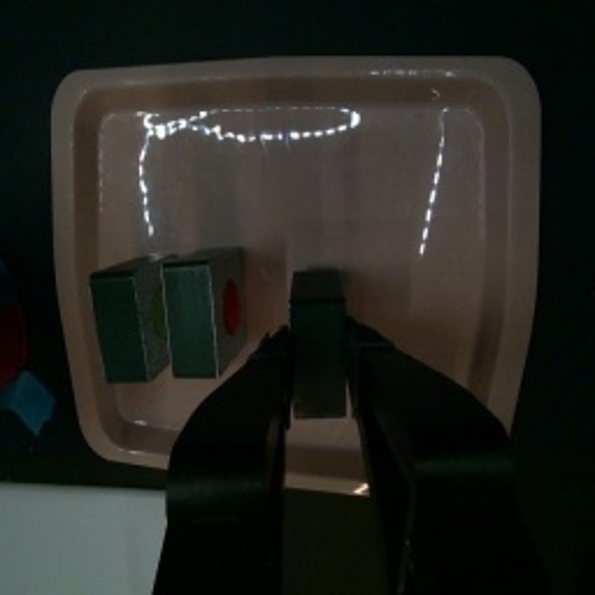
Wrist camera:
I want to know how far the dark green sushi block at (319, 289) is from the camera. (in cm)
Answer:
I'd estimate 14.5 centimeters.
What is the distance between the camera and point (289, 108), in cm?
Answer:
Roughly 16.1 centimeters from the viewpoint.
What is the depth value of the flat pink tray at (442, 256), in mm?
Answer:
Roughly 162 millimeters from the viewpoint.
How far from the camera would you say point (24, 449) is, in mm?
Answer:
About 212 millimeters from the camera.
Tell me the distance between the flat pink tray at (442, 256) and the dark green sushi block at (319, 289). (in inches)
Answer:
About 2.3 inches, straight-line.
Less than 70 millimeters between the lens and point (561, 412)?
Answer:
no
